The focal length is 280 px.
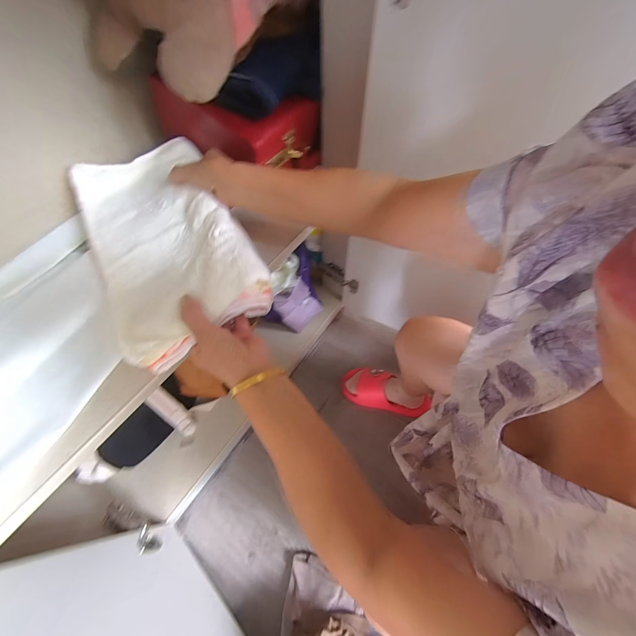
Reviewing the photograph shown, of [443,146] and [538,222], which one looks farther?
[443,146]

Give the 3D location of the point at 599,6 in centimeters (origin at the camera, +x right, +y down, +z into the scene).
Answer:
(32.2, -35.6, 32.1)

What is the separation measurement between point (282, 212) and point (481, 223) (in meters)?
0.227

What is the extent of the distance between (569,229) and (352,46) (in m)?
0.389

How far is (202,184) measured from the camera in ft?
1.242

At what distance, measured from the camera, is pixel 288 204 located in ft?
1.155

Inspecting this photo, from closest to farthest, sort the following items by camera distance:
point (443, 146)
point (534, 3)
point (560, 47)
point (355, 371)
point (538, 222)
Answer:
point (538, 222) < point (534, 3) < point (560, 47) < point (443, 146) < point (355, 371)

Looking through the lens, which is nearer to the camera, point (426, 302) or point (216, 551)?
point (426, 302)

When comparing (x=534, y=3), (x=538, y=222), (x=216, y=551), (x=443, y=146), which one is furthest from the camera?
(x=216, y=551)

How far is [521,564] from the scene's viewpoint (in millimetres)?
180

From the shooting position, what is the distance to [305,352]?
0.857 m

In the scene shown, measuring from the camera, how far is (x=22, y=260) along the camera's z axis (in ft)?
1.356

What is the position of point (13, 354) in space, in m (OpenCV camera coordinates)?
(-0.369, 0.044, 0.340)

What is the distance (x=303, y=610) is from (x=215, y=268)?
27.43 inches

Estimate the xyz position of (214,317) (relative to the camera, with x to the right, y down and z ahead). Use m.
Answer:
(-0.113, 0.000, 0.307)

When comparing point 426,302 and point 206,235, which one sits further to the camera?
point 426,302

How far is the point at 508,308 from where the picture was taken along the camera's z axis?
0.228 meters

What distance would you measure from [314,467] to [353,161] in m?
0.529

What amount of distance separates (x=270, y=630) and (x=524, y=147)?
99.1 cm

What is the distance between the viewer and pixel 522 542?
190mm

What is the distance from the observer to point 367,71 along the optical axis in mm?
401

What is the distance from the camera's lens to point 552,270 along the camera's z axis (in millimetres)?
197

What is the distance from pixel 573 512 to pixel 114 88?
0.673 meters
